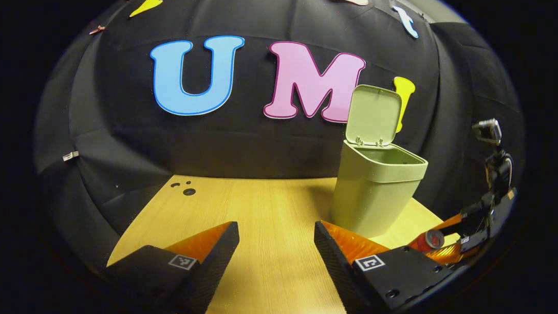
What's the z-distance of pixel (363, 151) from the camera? about 473 mm
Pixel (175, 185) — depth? about 598 mm
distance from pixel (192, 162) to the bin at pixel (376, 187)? about 631 mm
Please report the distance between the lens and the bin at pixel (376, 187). about 309 mm
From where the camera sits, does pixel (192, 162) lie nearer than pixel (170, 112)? no
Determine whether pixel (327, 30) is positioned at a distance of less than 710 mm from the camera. yes
